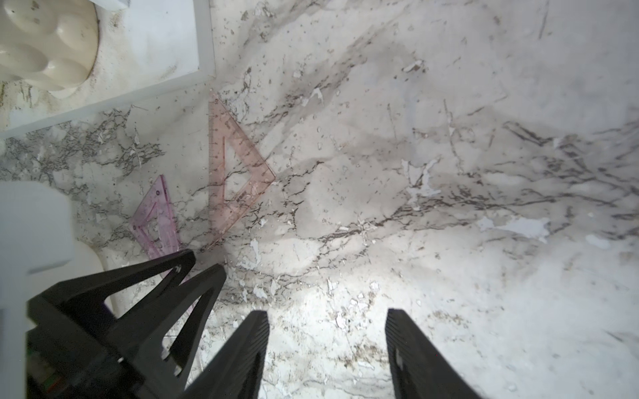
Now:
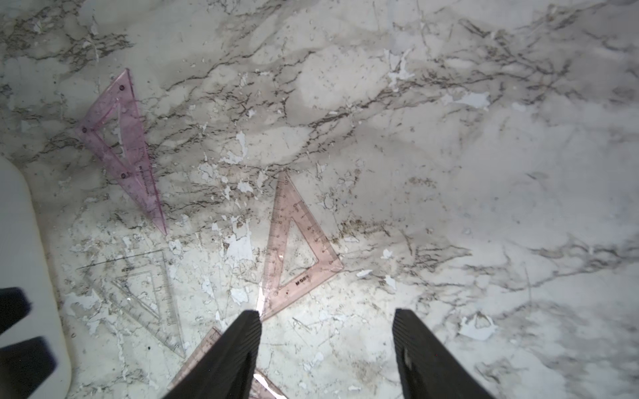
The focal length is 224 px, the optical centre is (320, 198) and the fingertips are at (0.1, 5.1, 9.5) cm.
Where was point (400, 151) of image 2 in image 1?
[422, 278]
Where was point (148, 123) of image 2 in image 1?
[179, 223]
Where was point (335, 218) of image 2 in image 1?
[348, 339]
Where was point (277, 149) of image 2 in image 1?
[288, 260]
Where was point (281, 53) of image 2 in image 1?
[289, 163]
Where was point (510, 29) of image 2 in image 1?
[586, 134]
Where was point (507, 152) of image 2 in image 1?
[576, 299]
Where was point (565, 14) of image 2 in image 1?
out of view
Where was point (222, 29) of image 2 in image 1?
[234, 138]
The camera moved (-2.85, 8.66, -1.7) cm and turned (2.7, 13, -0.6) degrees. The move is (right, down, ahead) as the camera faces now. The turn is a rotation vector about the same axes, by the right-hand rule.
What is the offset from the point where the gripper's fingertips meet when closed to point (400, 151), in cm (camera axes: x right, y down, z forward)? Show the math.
Match in image 1: (422, 278)
Lens distortion: small
Without the rotation = (422, 278) rotated by (-2.7, -13, 0.6) degrees = (366, 285)
Disparity in y = 285 - 151 = 134 px
Pixels from centre = 285 - 198 = 87 px
Depth = (focal length × move down - pixels from centre × move ahead) / disparity = (224 × 8.66 - 87 × (-1.7)) / 134 = (1939.84 - (-147.9)) / 134 = 2087.74 / 134 = 15.6 cm
Right of the camera ≈ 5.5 cm
Down from the camera ≈ -3.1 cm
From the fingertips = (right, down, depth) - fingertips = (5.5, -3.1, 15.6) - (0.1, 5.1, 9.5) = (5.4, -8.2, 6.1) cm
Is that point where the fingertips would close? no
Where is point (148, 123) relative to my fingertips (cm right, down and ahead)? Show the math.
Match in image 1: (179, 223)
Lens distortion: small
Without the rotation = (179, 223) rotated by (-2.7, -13, 0.6) degrees = (93, 238)
Disparity in y = 238 - 123 = 115 px
Pixels from centre = 238 - 198 = 40 px
Depth = (focal length × move down - pixels from centre × move ahead) / disparity = (224 × 8.66 - 40 × (-1.7)) / 115 = (1939.84 - (-68)) / 115 = 2007.84 / 115 = 17.5 cm
Right of the camera ≈ -13.5 cm
Down from the camera ≈ -5.5 cm
From the fingertips = (right, down, depth) - fingertips = (-13.5, -5.5, 17.5) - (0.1, 5.1, 9.5) = (-13.6, -10.6, 8.0) cm
Is that point where the fingertips would close? no
